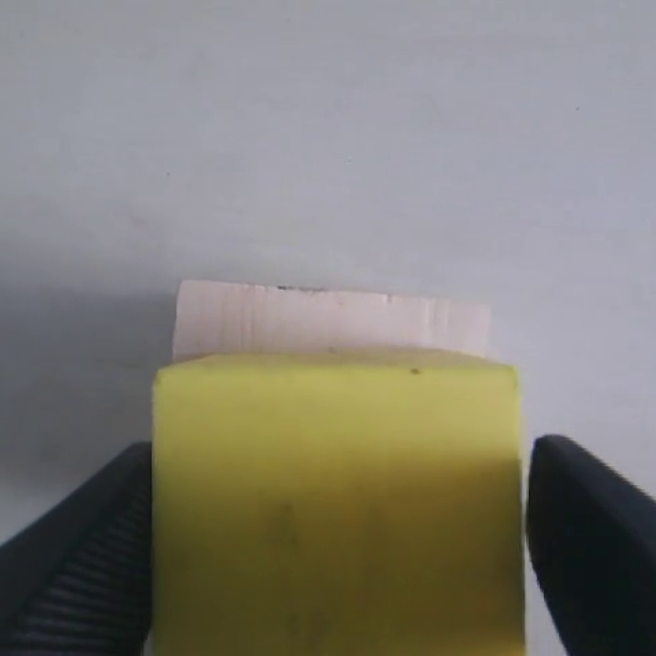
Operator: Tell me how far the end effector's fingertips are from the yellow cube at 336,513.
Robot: 2.2 cm.
